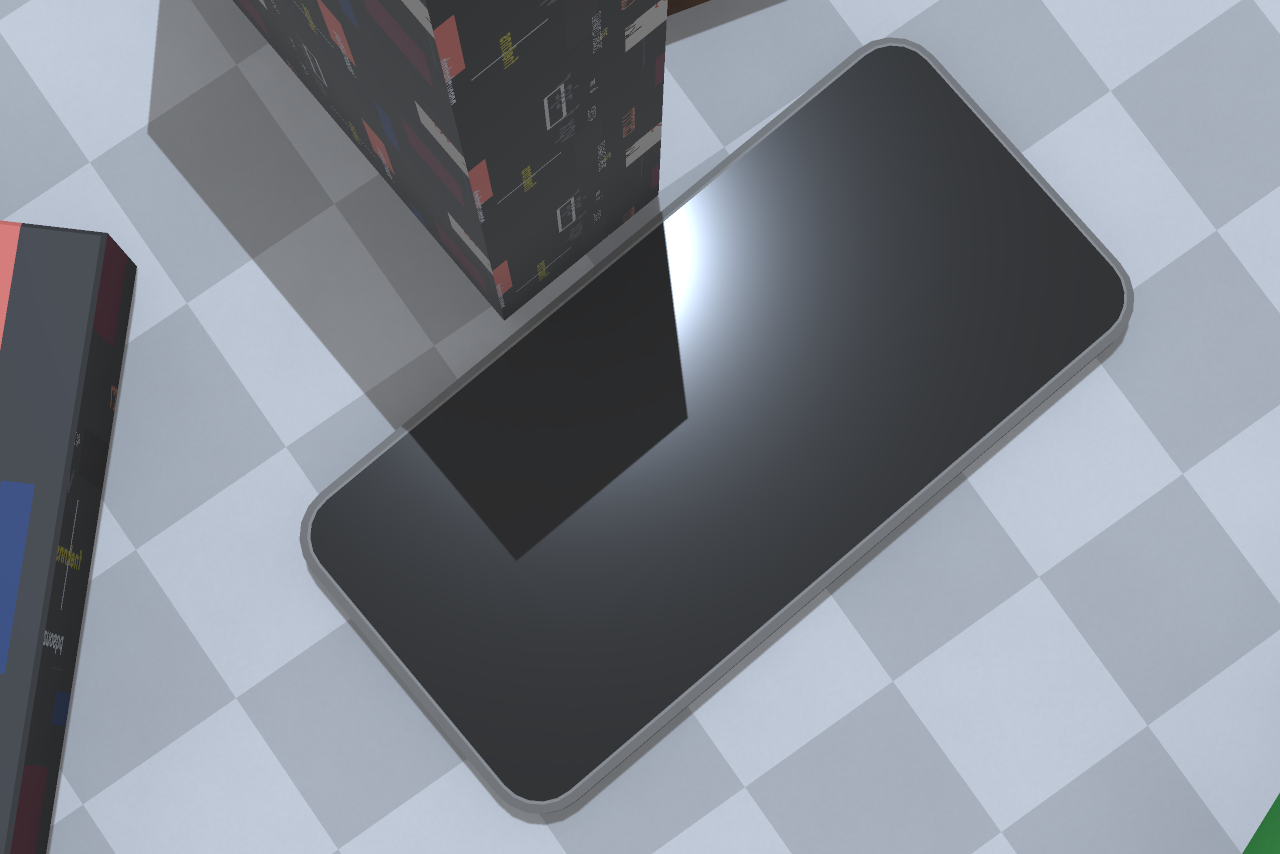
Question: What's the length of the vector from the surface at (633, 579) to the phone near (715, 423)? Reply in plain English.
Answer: Straight line: 3.0cm.

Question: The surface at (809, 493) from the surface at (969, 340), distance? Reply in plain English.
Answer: 3.9cm

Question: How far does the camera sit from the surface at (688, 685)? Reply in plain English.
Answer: It's 41.3cm away.

